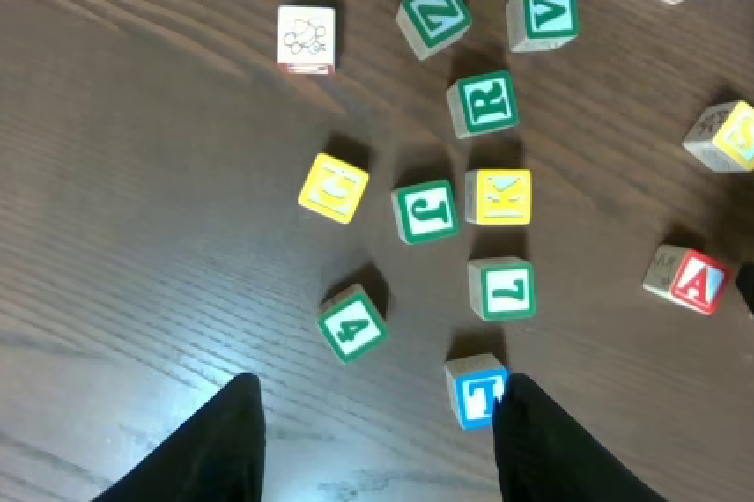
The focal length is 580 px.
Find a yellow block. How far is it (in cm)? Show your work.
Position in the image: (330, 192)
Edge pixels: (306, 177), (360, 200)
Apparent size = √((360 - 306)² + (200 - 177)²) = 59 px
Actual size ≈ 3.1 cm
Depth = focal length × actual size / apparent size = 580 × 3.1 / 59 = 30.5 cm
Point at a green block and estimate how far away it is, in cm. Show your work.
Position in the image: (425, 206)
Edge pixels: (397, 219), (455, 206)
Apparent size = √((455 - 397)² + (219 - 206)²) = 59 px
Actual size ≈ 3.2 cm
Depth = focal length × actual size / apparent size = 580 × 3.2 / 59 = 31.5 cm
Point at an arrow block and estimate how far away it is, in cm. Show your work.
Position in the image: (686, 275)
Edge pixels: (676, 301), (698, 251)
Apparent size = √((698 - 676)² + (301 - 251)²) = 55 px
Actual size ≈ 3.1 cm
Depth = focal length × actual size / apparent size = 580 × 3.1 / 55 = 32.7 cm
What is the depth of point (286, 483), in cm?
34.0
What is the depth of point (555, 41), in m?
0.31
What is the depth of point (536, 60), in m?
0.34
